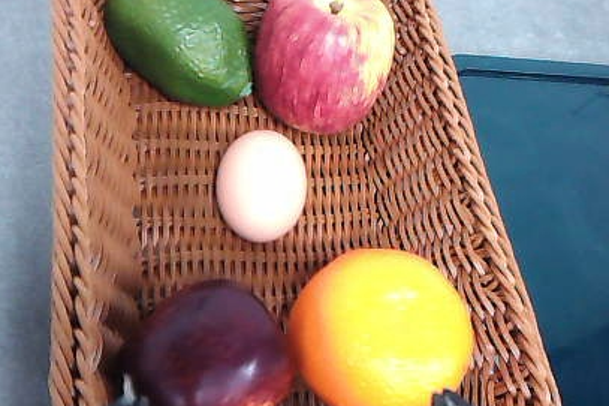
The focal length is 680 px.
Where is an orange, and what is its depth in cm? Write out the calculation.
Location: (382, 334)
Endpoints: (317, 396), (444, 275)
Size in the image = sqrt((444 - 317)**2 + (396 - 275)**2) = 175 px
Actual size ~ 7.3 cm
Distance from the camera = focal length * actual size / size in the image = 680 * 7.3 / 175 = 28.4 cm
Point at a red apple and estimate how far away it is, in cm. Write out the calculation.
Location: (322, 51)
Endpoints: (256, 38), (389, 73)
Size in the image = sqrt((389 - 256)**2 + (73 - 38)**2) = 138 px
Actual size ~ 6.9 cm
Distance from the camera = focal length * actual size / size in the image = 680 * 6.9 / 138 = 34.0 cm
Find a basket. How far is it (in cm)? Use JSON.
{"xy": [96, 191], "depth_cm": 28.4}
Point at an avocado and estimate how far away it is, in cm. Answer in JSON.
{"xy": [177, 30], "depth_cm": 32.3}
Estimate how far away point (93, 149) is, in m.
0.290
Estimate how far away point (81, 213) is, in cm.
26.3
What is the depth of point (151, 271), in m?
0.317
